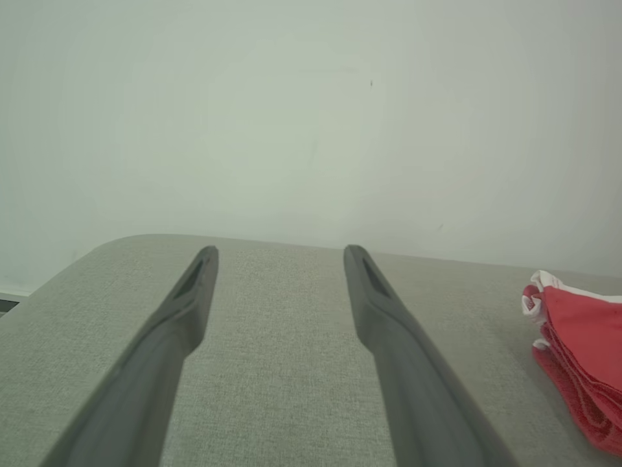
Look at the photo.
Query: From where this photo was taken, how far away is the spot at (x=299, y=407)? Answer in a sentence.
Result: The range from the camera to the spot at (x=299, y=407) is 22.7 centimeters.
Query: Okay, the spot at (x=382, y=231) versus the spot at (x=292, y=53): which one's closer to the camera? Answer in a sentence.
Result: Of the spot at (x=382, y=231) and the spot at (x=292, y=53), the one in front from the camera's view is the spot at (x=292, y=53).
Query: Verify: the spot at (x=41, y=434) has smaller depth from the camera than the spot at (x=597, y=166). (Y/N)
Result: Y
Query: How far into the scene is the spot at (x=45, y=366), counting from the camera? Answer in a sentence.
Result: By my estimate, the spot at (x=45, y=366) is 23.1 centimeters from the camera.
Query: Give me the depth of the spot at (x=38, y=428). Answer in a sentence.
Result: Along the camera's viewing axis, the spot at (x=38, y=428) is 18.5 centimeters out.
Query: So how far is the spot at (x=292, y=53) from the spot at (x=41, y=434)? Reply in plain English.
Result: Straight-line distance, the spot at (x=292, y=53) to the spot at (x=41, y=434): 58.0 centimeters.
